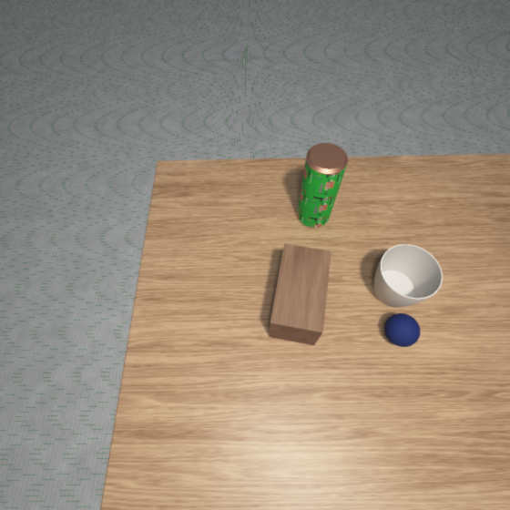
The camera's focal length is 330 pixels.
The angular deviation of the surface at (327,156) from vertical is 90 degrees.
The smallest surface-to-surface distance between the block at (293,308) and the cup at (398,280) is 6 cm.
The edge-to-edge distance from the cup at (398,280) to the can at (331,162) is 10 cm.
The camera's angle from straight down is 27 degrees.
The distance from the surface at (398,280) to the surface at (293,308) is 18 cm.
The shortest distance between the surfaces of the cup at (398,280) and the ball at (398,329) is 1 cm.
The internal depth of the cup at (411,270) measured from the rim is 6 cm.
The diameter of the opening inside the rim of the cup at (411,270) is 7 cm.
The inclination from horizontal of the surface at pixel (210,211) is 0 degrees.
